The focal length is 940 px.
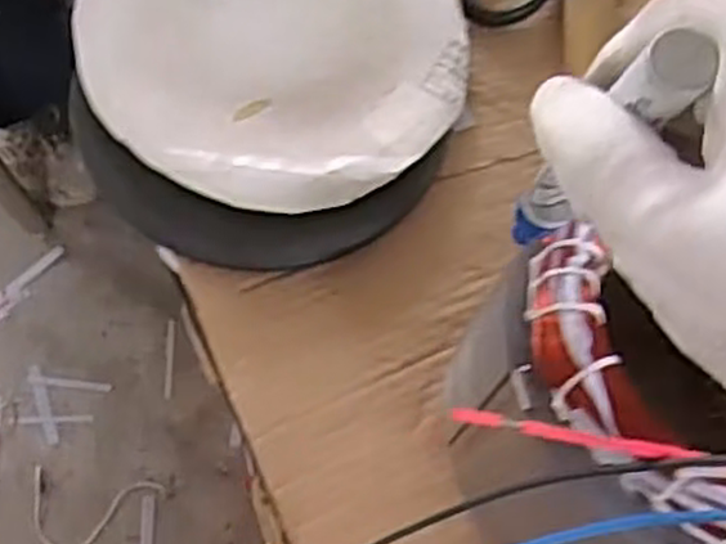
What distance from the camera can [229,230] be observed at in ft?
1.524

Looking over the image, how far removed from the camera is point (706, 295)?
191 millimetres

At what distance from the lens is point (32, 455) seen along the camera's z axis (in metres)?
1.211

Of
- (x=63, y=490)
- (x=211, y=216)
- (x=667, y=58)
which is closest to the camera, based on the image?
(x=667, y=58)

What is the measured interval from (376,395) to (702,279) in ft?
0.911

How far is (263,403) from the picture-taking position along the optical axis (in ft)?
1.461

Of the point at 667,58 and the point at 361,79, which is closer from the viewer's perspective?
the point at 667,58

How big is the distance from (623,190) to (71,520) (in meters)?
1.117

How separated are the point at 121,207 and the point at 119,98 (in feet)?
0.194

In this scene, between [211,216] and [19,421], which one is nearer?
[211,216]

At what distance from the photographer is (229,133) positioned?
48.1 centimetres

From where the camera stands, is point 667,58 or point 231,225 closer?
point 667,58

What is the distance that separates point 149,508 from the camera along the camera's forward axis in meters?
1.192

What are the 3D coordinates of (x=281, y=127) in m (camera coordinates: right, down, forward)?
(-0.043, -0.075, 0.489)

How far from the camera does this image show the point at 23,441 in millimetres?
1219

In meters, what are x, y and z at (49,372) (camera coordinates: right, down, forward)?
(-0.428, 0.137, 1.252)

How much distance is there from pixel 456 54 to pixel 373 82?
0.049m

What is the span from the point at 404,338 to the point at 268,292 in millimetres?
72

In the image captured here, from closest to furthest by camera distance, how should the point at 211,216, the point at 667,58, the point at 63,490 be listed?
the point at 667,58, the point at 211,216, the point at 63,490

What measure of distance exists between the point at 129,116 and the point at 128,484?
832mm

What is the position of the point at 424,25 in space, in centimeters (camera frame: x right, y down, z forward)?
(3.3, -13.8, 53.2)

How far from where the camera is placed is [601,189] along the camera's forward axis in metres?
0.204

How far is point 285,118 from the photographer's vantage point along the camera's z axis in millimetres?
491
